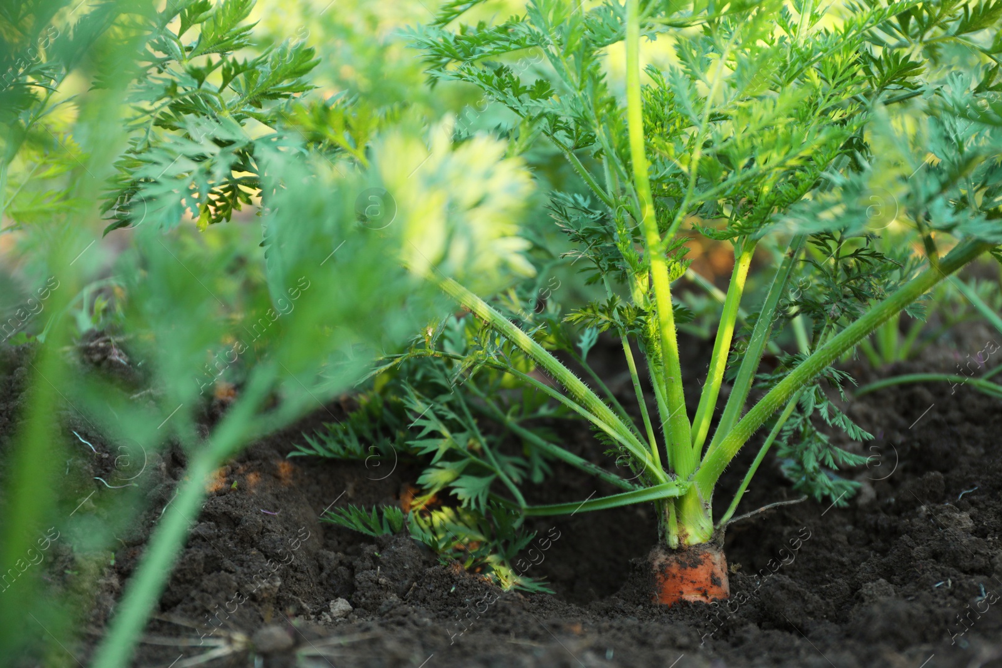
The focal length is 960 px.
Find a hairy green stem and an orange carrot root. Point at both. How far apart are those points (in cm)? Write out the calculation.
Hairy green stem: pixel (828, 357), depth ≈ 42.3 cm
Orange carrot root: pixel (689, 574), depth ≈ 44.9 cm
Gap in the image plane ≈ 11.6 cm
Depth gap = 44.9 - 42.3 = 2.6 cm
Distance = √(gap in the image plane² + depth gap²) = √(11.6² + 2.6²) = 11.9 cm
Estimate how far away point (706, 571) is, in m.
0.450
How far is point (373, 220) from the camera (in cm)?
36.8
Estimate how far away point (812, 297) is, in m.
0.473
